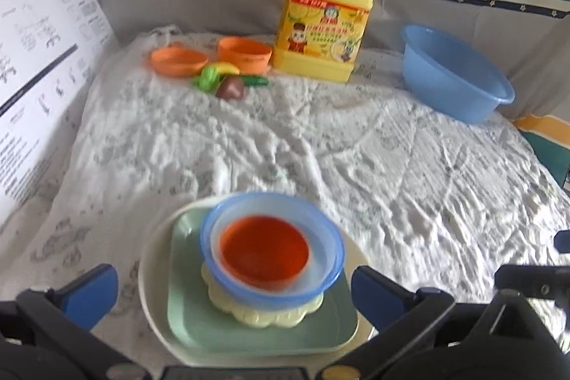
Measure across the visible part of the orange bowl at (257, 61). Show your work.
True size ≈ 8.7 cm
Edge pixels: (218, 47), (268, 63)
Apparent size = sqrt((268 - 218)^2 + (63 - 47)^2) = 52 px
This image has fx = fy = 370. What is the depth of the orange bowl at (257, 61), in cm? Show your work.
Depth = focal length * true size / apparent size = 370 * 8.7 / 52 = 61.9 cm
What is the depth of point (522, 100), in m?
0.697
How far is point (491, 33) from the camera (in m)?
0.654
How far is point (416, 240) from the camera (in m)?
0.346
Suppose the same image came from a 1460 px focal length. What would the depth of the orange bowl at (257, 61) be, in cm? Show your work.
Depth = focal length * true size / apparent size = 1460 * 8.7 / 52 = 244.3 cm
